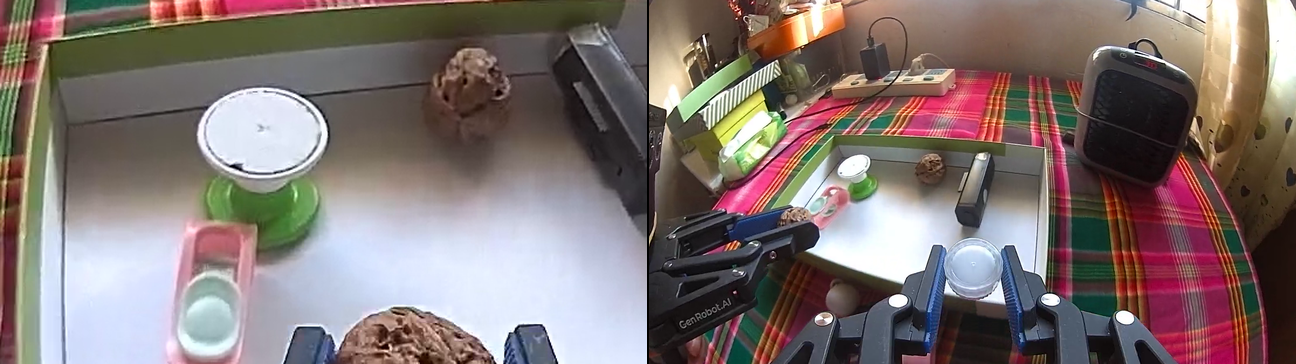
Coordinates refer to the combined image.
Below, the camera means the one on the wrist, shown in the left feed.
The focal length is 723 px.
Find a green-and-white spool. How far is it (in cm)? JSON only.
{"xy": [261, 165], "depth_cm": 17.7}
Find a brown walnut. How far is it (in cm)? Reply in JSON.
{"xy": [471, 91], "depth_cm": 21.9}
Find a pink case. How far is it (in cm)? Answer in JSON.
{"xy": [213, 327], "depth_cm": 15.3}
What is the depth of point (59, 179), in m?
0.19
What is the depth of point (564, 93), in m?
0.25
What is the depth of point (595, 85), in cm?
23.1
